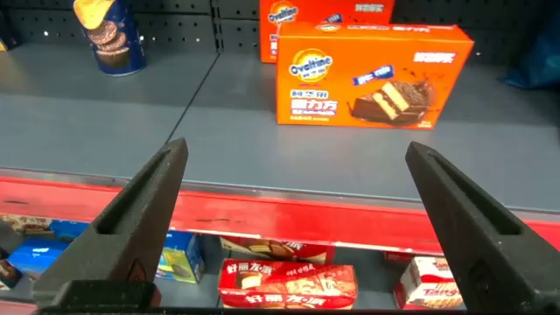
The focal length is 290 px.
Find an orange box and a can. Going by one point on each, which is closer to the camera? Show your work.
Orange box: at (366, 75), depth ≈ 26.9 cm
Can: at (103, 16), depth ≈ 35.9 cm
Depths: 26.9 < 35.9
Answer: orange box
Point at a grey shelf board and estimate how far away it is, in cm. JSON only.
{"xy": [494, 135], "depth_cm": 29.9}
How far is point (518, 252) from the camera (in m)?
0.07
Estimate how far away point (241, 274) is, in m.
0.49
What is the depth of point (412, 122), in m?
0.30
